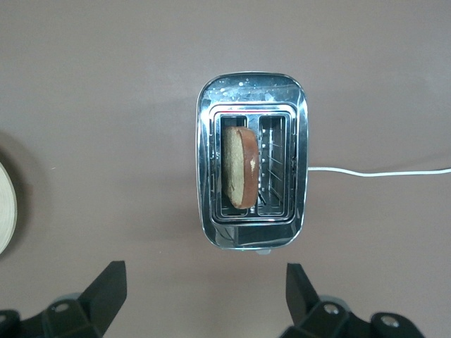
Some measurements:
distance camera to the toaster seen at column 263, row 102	0.361m
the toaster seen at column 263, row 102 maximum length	0.248m
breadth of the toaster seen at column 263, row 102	0.152m
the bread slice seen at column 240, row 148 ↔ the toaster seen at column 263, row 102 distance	0.078m
